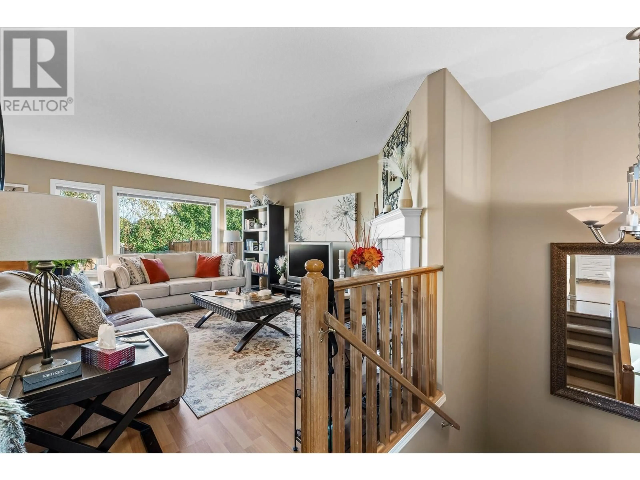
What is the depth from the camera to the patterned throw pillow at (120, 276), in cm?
387.9
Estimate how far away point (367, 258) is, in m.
2.160
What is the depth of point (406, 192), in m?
2.076
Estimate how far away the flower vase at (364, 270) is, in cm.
220.7
